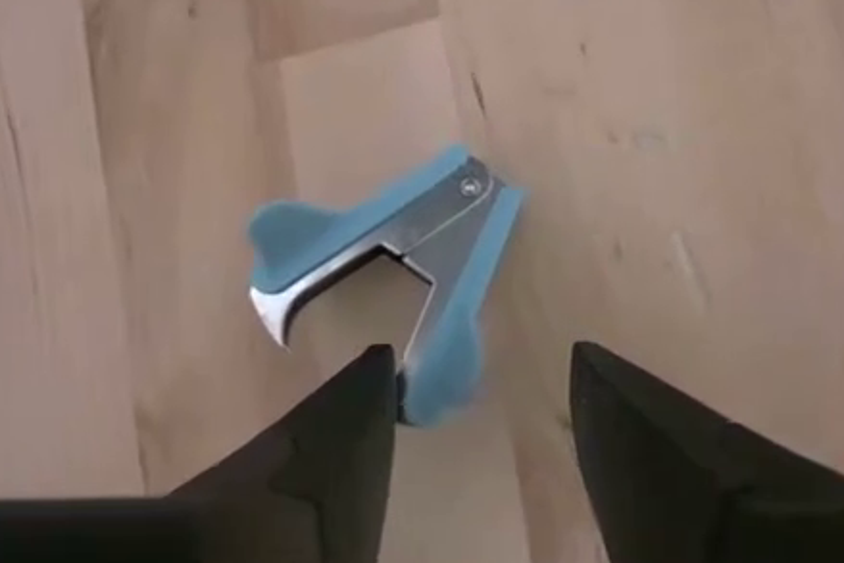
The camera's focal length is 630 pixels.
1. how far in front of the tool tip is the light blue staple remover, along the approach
approx. 23 millimeters
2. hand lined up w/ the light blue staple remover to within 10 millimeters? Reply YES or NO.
NO
